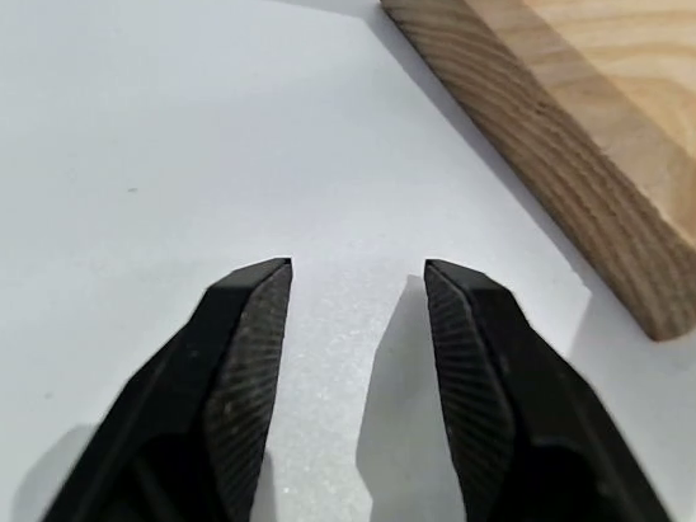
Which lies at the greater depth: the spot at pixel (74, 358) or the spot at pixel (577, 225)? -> The spot at pixel (577, 225) is more distant.
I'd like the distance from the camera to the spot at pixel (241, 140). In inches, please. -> Maybe 5 inches.
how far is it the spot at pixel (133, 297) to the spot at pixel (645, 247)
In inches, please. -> Somewhere around 5 inches.
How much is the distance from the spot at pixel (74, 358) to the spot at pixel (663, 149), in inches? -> Roughly 6 inches.
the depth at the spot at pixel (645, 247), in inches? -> Approximately 4 inches.
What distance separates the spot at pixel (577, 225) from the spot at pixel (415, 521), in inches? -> Just about 4 inches.
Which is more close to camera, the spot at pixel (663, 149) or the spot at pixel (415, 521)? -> It looks like the spot at pixel (415, 521) is nearer.
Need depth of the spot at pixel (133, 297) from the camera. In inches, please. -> Close to 4 inches.
